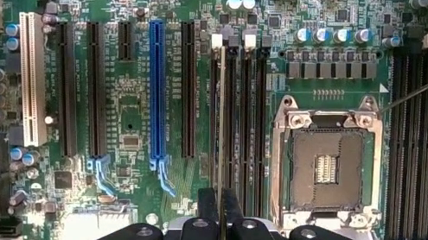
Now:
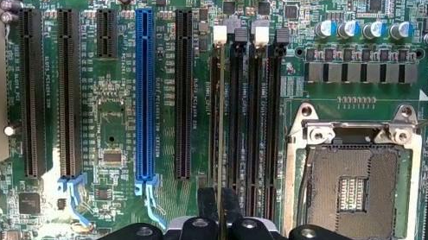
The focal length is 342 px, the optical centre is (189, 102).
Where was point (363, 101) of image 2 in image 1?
[334, 93]
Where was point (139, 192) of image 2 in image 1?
[154, 168]
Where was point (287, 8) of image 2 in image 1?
[271, 18]
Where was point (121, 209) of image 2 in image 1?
[138, 184]
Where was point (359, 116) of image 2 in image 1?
[330, 106]
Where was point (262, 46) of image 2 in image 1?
[251, 49]
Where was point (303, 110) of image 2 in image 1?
[285, 101]
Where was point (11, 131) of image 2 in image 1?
[50, 120]
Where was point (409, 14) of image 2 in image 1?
[370, 22]
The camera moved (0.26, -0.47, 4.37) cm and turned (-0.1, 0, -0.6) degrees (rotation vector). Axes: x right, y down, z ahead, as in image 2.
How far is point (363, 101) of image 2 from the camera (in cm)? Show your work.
Same point in image 1: (334, 93)
Lens distortion: small
Corrected for the turn = (334, 93) rotated by (0.1, 0, 0.6) degrees = (334, 94)
Disparity in x = 334 − 363 = -29 px
Pixels from centre = 334 − 189 = 145 px
Depth = (focal length × move right − pixels from centre × move ahead) ÷ disparity = (342 × 0.26 − 145 × 4.37) ÷ (-29) = (88.92 − 633.65) ÷ (-29) = -544.73 ÷ (-29) = 18.8 cm
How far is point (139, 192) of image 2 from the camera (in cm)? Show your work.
Same point in image 1: (154, 168)
Lens distortion: small
Corrected for the turn = (154, 168) rotated by (0.1, 0, 0.6) degrees = (153, 167)
Disparity in y = 167 − 192 = -25 px
Pixels from centre = 167 − 102 = 65 px
Depth = (focal length × move down − pixels from centre × move ahead) ÷ disparity = (342 × (-0.47) − 65 × 4.37) ÷ (-25) = (-160.74 − 284.05) ÷ (-25) = -444.79 ÷ (-25) = 17.8 cm
